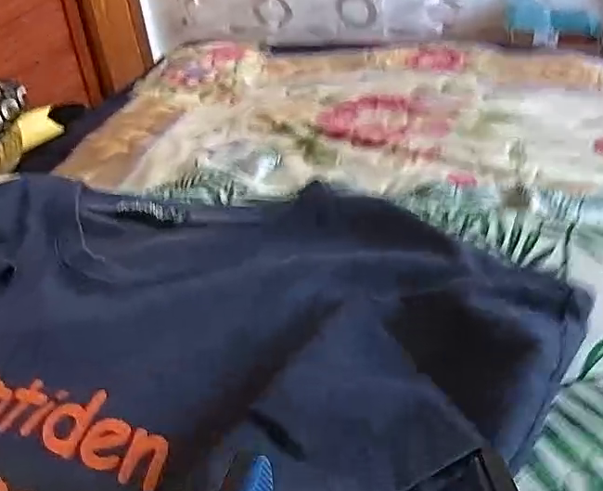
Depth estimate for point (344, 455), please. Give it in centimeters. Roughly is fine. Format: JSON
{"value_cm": 18}
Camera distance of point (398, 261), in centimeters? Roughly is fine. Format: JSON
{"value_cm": 26}
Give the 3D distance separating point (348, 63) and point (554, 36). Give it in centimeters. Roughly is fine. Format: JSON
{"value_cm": 74}
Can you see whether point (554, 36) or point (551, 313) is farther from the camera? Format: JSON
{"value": "point (554, 36)"}
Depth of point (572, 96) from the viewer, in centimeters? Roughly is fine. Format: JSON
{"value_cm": 105}
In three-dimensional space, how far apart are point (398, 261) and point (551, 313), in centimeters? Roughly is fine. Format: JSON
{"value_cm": 7}
